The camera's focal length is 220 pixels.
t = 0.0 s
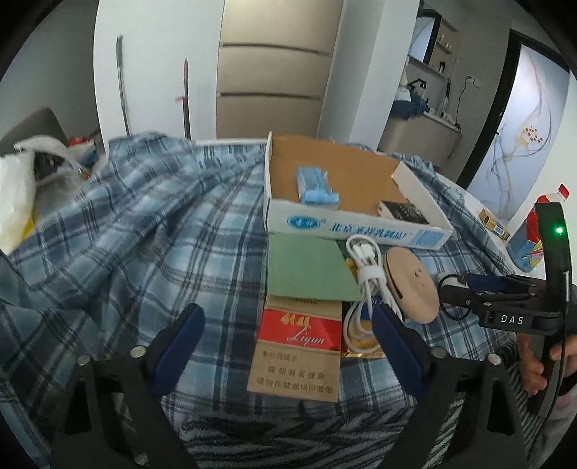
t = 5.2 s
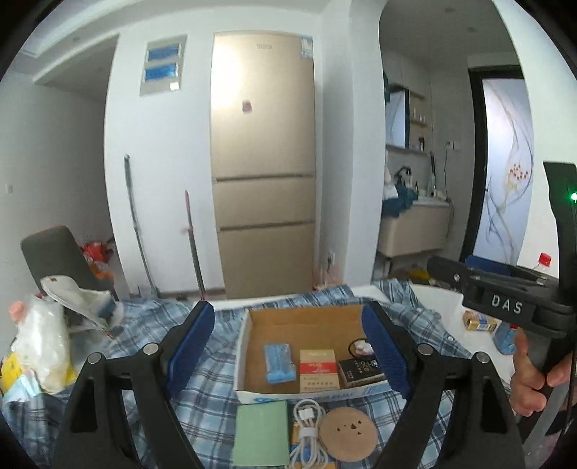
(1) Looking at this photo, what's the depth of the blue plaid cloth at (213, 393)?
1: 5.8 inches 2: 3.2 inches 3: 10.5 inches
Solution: 3: 10.5 inches
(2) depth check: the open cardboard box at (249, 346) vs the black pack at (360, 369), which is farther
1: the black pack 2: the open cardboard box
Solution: 2: the open cardboard box
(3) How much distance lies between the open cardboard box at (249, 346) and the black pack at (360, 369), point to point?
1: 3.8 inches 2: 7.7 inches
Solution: 2: 7.7 inches
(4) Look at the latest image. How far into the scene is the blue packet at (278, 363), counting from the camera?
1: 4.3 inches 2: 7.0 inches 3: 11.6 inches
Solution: 3: 11.6 inches
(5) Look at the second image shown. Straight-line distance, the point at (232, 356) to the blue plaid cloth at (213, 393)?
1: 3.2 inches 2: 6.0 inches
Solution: 1: 3.2 inches
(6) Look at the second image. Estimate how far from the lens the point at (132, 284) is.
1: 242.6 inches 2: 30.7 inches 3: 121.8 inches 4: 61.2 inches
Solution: 4: 61.2 inches
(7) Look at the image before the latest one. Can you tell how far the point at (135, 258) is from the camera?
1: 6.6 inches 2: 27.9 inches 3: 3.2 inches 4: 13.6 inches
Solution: 1: 6.6 inches
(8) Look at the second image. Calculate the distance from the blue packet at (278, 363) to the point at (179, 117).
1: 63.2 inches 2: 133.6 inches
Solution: 1: 63.2 inches
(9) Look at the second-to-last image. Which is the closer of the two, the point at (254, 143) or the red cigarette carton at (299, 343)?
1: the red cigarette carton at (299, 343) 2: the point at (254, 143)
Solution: 1: the red cigarette carton at (299, 343)
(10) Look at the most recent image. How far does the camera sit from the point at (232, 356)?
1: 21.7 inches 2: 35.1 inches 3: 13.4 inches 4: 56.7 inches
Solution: 3: 13.4 inches
